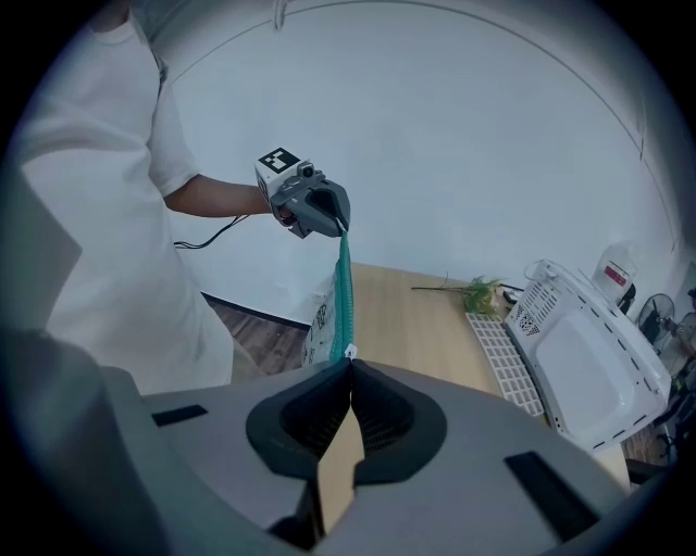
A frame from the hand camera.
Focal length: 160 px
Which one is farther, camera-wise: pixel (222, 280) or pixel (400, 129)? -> pixel (222, 280)
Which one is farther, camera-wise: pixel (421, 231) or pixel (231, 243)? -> pixel (231, 243)
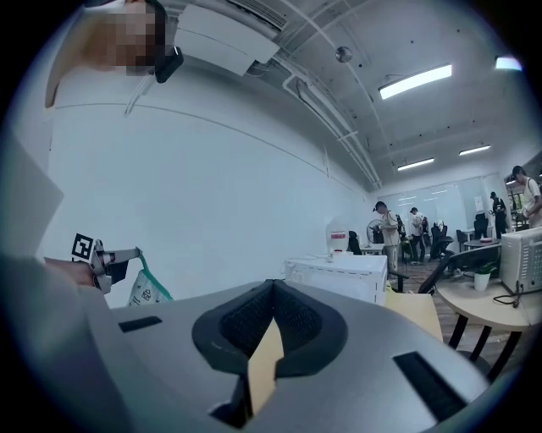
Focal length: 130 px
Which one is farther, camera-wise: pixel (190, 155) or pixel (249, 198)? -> pixel (249, 198)
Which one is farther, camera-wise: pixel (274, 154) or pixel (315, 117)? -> pixel (315, 117)
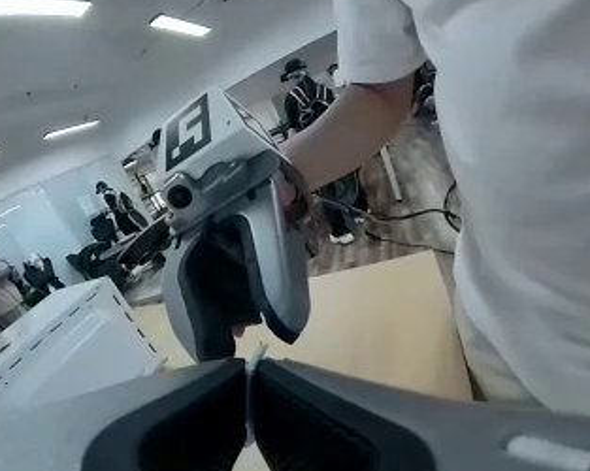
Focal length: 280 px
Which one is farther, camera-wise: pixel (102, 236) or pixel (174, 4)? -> pixel (102, 236)
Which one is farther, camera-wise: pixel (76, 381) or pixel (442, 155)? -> pixel (442, 155)
